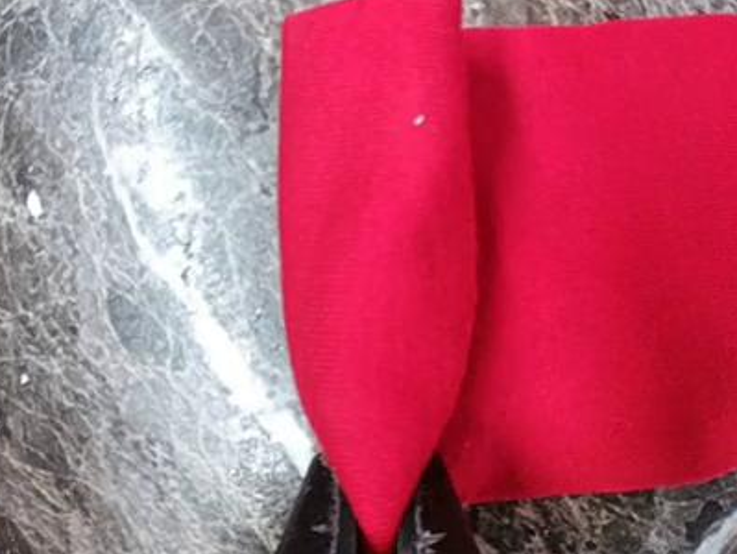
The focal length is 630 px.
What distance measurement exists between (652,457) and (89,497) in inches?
4.03

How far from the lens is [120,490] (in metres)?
0.109

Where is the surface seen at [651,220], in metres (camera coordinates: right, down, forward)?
(0.045, -0.009, 0.093)

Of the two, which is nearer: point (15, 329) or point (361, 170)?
point (361, 170)

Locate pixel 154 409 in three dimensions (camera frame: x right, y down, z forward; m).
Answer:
(-0.039, 0.024, 0.108)

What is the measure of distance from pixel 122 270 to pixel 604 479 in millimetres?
90

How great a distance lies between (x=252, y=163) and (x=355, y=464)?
5.7cm

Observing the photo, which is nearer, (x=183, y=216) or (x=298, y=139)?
(x=298, y=139)

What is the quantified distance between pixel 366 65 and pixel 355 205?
0.017 meters

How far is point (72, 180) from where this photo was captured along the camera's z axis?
110 millimetres

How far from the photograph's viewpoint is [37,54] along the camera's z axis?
111 millimetres

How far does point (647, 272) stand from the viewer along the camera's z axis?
0.093 meters

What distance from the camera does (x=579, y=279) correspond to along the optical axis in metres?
0.094

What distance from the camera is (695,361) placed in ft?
0.302

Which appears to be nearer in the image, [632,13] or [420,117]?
[420,117]

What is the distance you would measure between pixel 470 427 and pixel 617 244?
37mm

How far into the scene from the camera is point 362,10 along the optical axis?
7.5cm

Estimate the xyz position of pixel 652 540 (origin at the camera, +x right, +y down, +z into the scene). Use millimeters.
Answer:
(51, 48, 100)

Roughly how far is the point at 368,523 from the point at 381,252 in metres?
0.032

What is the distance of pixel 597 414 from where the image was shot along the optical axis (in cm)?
9.3

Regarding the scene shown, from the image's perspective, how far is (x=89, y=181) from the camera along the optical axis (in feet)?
0.359
